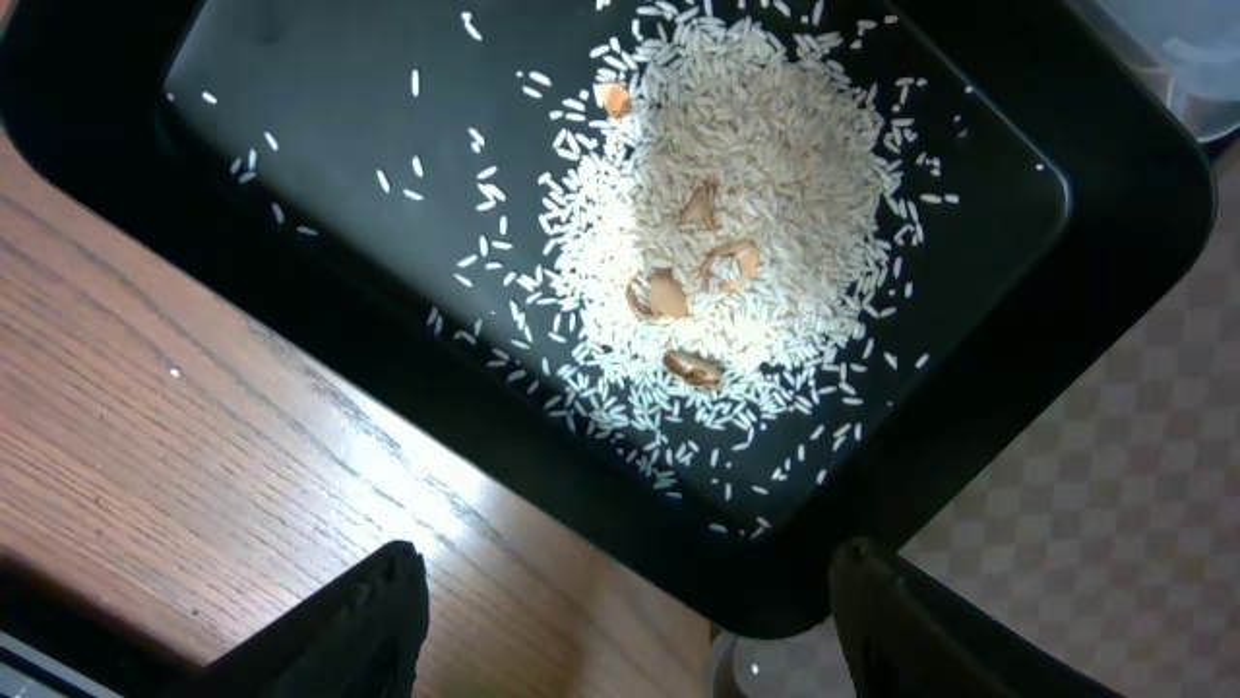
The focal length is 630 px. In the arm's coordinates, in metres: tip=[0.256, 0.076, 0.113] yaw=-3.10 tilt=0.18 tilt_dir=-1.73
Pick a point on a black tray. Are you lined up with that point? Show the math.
Black tray: at (1095, 223)
Spot straight below the gripper: (609, 350)
Gap right in the image ~ 0.151 m
Gap up in the image ~ 0.044 m
Image right, in the arm's axes = (cos(yaw), sin(yaw)) = (cos(-3.10), sin(-3.10)) = (-0.999, -0.042)
Image up, in the arm's axes = (-sin(yaw), cos(yaw)) = (0.042, -0.999)
Move = gap right * image right + gap up * image up = 0.151 * (-0.999, -0.042) + 0.044 * (0.042, -0.999) = (-0.149, -0.050) m
New position = tip + move = (0.256, 0.076) + (-0.149, -0.050) = (0.107, 0.026) m
Distance to move = sqrt((-0.149)**2 + (-0.050)**2) = 0.157 m
Lined up (within 0.02 m)? 0.157 >= 0.02, so no
